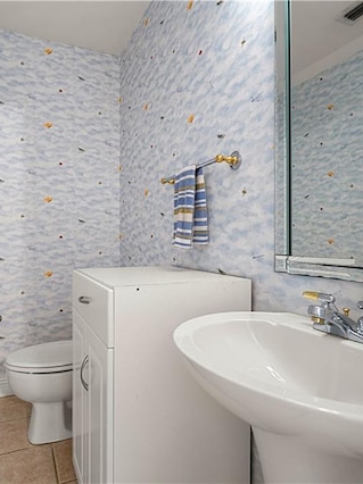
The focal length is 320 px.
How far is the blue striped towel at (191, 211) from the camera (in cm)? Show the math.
Opposite edges: (191, 165), (191, 247)
True size ≈ 34.9 cm
Size in the image = 247 - 165 = 82 px
Distance from the camera = focal length · true size / size in the image = 320 · 34.9 / 82 = 136.2 cm
